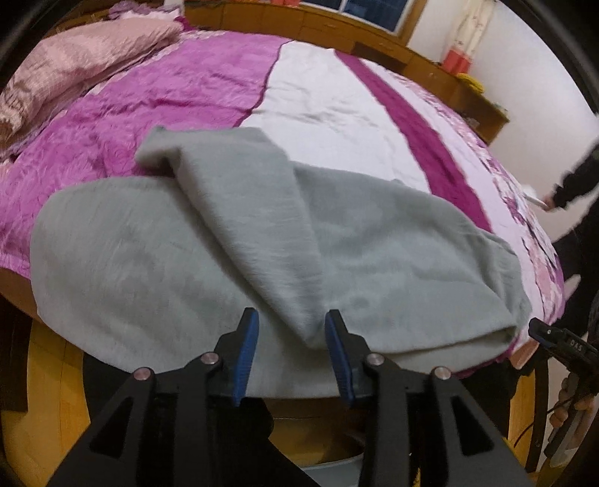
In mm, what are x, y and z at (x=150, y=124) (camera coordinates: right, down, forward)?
(-176, -165, 216)

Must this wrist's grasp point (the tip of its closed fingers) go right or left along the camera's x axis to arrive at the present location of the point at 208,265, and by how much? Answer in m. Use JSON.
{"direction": "left", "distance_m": 0.054}

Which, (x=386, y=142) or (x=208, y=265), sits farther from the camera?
(x=386, y=142)

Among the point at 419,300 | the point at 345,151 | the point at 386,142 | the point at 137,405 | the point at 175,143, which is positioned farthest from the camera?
the point at 386,142

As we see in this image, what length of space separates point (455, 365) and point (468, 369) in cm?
5.4

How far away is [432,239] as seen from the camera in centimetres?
22.2

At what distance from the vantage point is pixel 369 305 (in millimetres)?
168

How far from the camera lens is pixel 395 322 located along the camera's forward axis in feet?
0.548

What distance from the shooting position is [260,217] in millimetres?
157

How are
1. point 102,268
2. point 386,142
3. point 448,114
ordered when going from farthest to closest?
point 448,114, point 386,142, point 102,268

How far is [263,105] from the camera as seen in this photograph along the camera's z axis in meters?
0.319

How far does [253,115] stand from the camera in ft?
0.924

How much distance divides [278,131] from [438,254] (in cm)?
24.5

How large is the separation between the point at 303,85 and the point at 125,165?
16.15 inches

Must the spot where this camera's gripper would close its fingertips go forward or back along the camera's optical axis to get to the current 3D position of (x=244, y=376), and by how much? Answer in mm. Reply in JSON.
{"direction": "back", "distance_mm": 50}

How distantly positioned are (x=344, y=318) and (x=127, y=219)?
7.07 inches

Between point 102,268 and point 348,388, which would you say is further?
point 102,268

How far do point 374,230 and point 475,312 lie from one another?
16.1cm

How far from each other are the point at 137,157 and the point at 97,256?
96 millimetres

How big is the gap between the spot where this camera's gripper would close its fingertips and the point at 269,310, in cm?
1.9

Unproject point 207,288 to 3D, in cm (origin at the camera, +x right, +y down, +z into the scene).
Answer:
(-5.3, 2.1, 14.0)

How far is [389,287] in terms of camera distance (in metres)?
0.180

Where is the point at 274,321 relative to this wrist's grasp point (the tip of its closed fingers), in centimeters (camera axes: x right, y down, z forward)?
(-0.9, 0.8, 1.3)

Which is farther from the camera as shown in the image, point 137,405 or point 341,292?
point 341,292

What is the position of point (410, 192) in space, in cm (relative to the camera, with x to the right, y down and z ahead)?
(13.0, -6.8, 21.7)

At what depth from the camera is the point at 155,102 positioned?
0.264 meters

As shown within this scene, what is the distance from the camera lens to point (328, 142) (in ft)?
0.935
